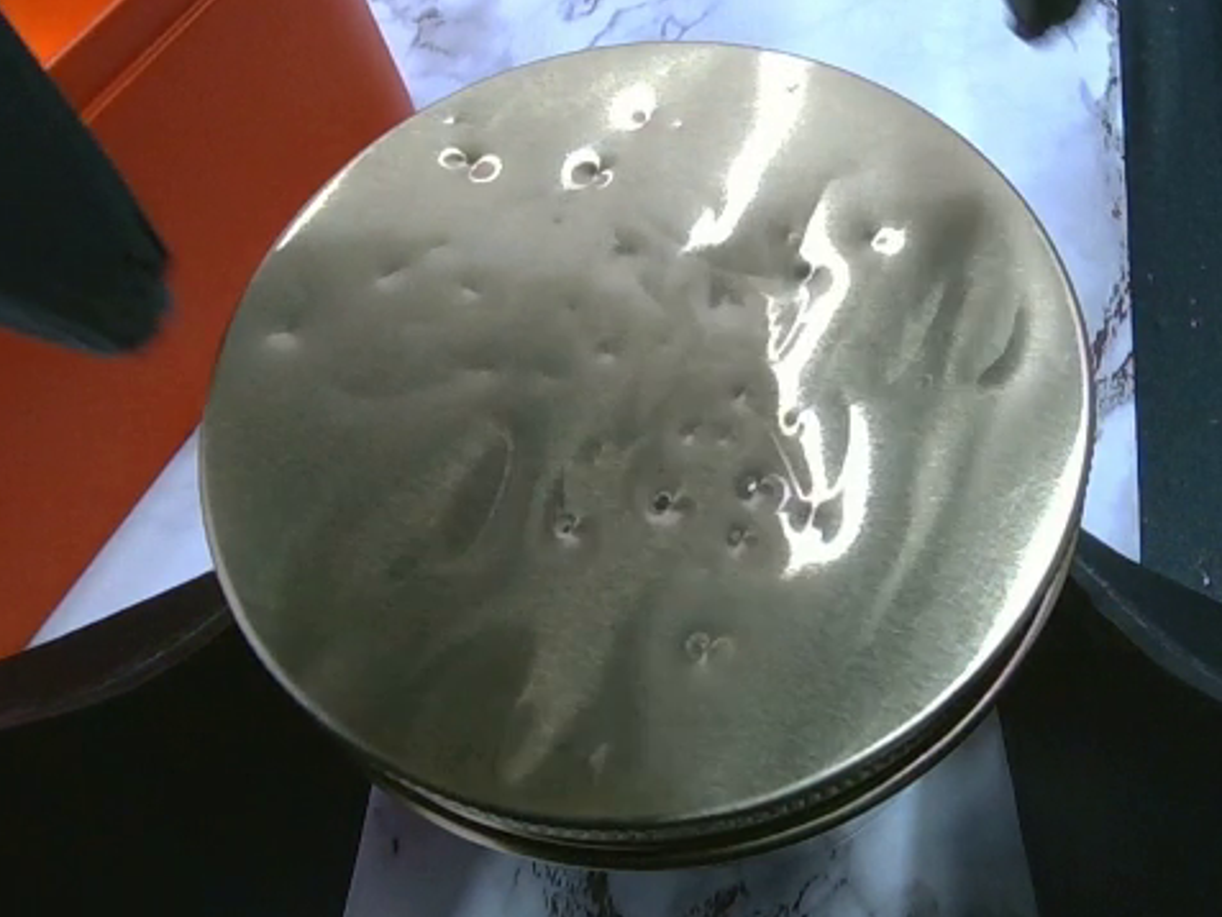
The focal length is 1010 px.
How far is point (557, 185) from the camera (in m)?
0.099
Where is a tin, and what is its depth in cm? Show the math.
Position in the image: (649, 441)
Edges: (369, 764), (949, 128)
Apparent span = sqrt((949 - 369)^2 + (764 - 128)^2) = 861 px
Actual span ≈ 7.8 cm
Depth = focal length * actual span / apparent span = 1010 * 7.8 / 861 = 9.1 cm
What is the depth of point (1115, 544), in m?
0.150
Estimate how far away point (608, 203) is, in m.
0.098
